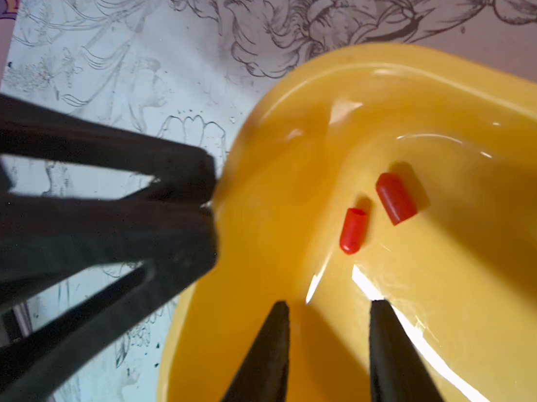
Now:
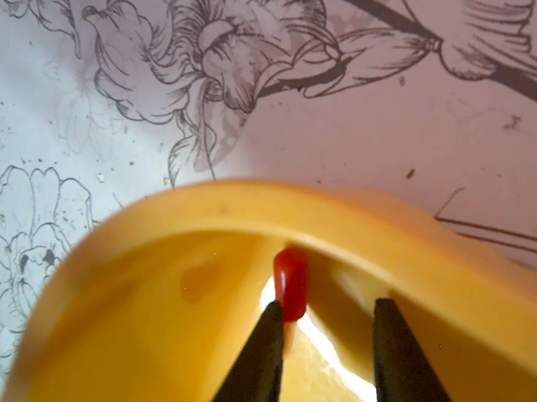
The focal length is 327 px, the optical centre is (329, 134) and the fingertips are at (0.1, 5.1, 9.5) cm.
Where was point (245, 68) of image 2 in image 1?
[341, 31]
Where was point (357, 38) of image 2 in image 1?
[428, 1]
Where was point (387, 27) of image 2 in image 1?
out of view
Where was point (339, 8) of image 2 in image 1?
out of view
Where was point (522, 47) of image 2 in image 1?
out of view
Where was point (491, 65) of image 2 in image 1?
[536, 11]
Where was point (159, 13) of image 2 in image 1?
out of view
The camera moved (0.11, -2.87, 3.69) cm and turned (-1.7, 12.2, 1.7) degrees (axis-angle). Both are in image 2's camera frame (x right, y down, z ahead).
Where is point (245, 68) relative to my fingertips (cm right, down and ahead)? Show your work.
Same point in image 1: (341, 31)
Lens distortion: small, but non-square pixels can throw off triangulation
Depth by eye ≈ 11.8 cm
Right of the camera ≈ -3.1 cm
Down from the camera ≈ -2.2 cm
From the fingertips = (right, down, depth) − fingertips = (-3.1, -2.2, 11.8) − (0.1, 5.1, 9.5) = (-3.2, -7.3, 2.3) cm
Between the fingers? no
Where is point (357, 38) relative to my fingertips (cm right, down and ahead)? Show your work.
Same point in image 1: (428, 1)
Lens distortion: small, but non-square pixels can throw off triangulation
Depth by eye ≈ 10.4 cm
Right of the camera ≈ 0.9 cm
Down from the camera ≈ -2.8 cm
From the fingertips = (right, down, depth) − fingertips = (0.9, -2.8, 10.4) − (0.1, 5.1, 9.5) = (0.8, -7.9, 0.9) cm
Between the fingers? no
